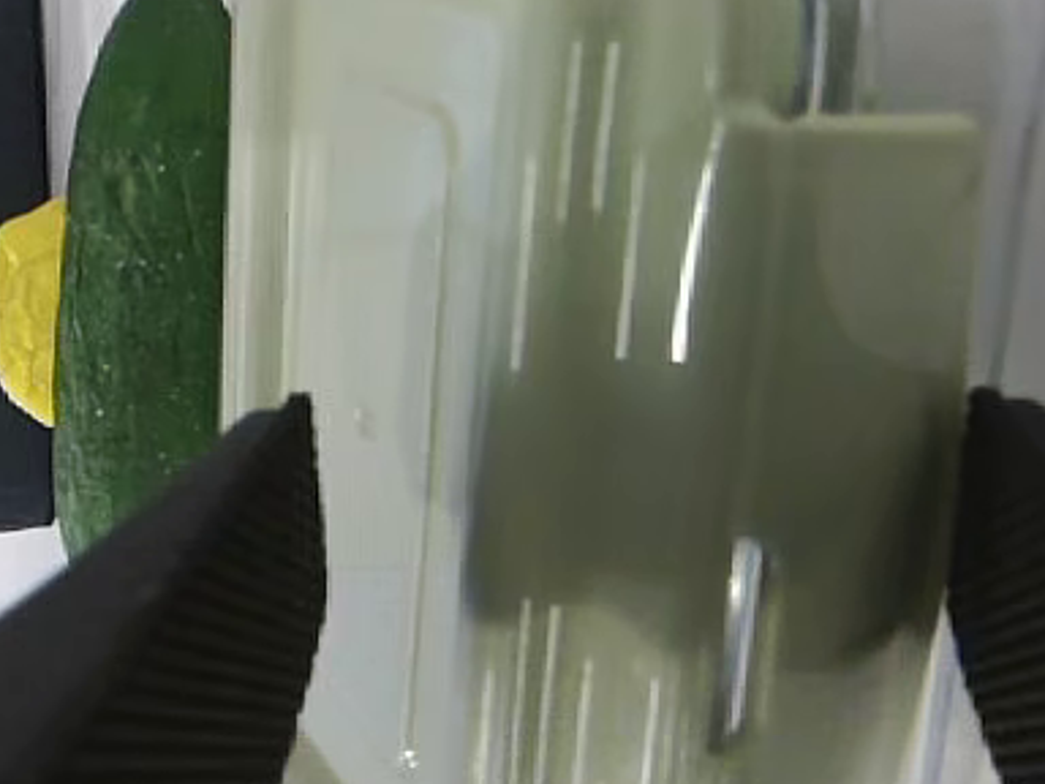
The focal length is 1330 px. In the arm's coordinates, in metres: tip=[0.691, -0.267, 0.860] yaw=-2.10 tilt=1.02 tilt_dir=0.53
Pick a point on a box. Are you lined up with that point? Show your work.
Box: pixel (586, 148)
Going straight down, the gripper lands at: (630, 486)
Offset right in the picture ≈ 0.009 m, after correcting for the viewing angle (in raw pixels, the point is left of the landing spot)
Offset up in the picture ≈ 0.030 m
Picture right, in the arm's axes = (cos(yaw), sin(yaw)) = (cos(-2.10), sin(-2.10)) = (-0.505, -0.863)
Picture up, in the arm's axes = (-sin(yaw), cos(yaw)) = (0.863, -0.505)
Move = offset right * picture right + offset up * picture up = 0.009 * (-0.505, -0.863) + 0.030 * (0.863, -0.505) = (0.021, -0.023) m
Target = tip + move = (0.691, -0.267) + (0.021, -0.023) = (0.712, -0.290) m
Length of the move = sqrt(0.021^2 + (-0.023)^2) = 0.031 m
Lined up (within 0.02 m)? 0.031 >= 0.02, so no
